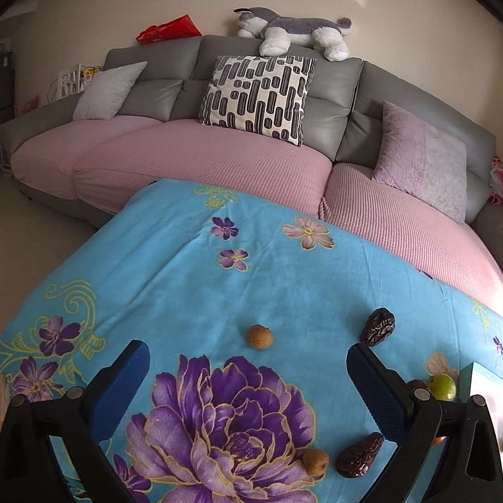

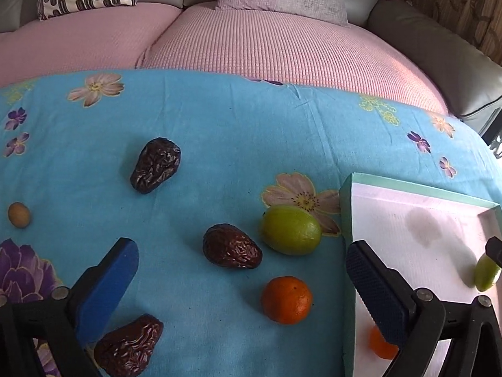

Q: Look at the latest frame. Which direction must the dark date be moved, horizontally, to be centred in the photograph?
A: right
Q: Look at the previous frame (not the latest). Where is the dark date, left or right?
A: right
